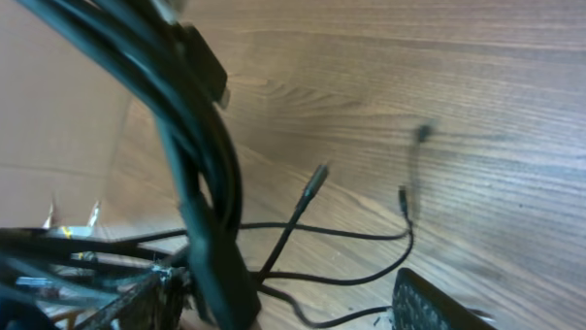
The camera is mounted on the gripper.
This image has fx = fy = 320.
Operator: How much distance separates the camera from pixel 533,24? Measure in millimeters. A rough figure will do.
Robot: Approx. 329 mm
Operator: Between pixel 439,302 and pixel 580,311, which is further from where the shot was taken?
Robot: Pixel 580,311
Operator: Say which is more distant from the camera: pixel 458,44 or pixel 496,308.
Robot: Pixel 458,44
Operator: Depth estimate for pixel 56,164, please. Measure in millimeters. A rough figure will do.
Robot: Approx. 772 mm
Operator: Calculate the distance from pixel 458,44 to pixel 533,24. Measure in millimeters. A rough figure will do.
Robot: Approx. 71 mm
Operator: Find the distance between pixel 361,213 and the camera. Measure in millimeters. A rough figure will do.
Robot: Approx. 412 mm
